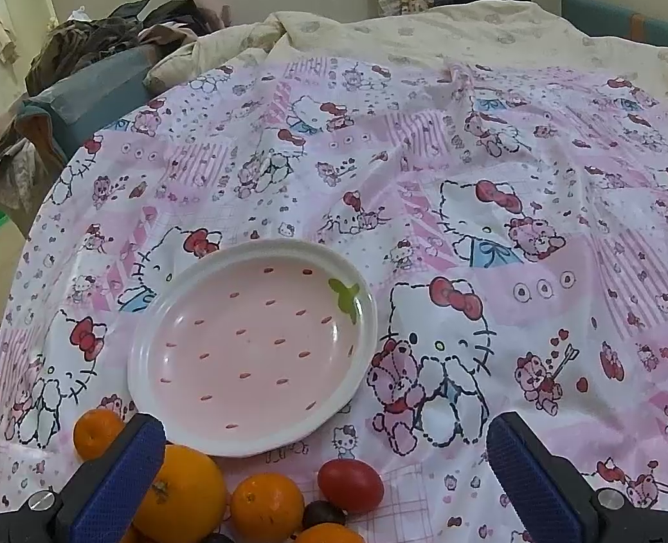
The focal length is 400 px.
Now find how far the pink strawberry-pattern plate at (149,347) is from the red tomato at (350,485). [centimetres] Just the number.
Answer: 19.9
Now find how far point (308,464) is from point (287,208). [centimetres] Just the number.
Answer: 26.6
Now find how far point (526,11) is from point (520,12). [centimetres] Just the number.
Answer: 2.1
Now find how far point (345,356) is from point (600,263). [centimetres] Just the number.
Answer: 23.1
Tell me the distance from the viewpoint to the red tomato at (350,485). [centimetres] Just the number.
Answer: 19.3
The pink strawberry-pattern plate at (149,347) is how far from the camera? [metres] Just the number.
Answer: 0.297
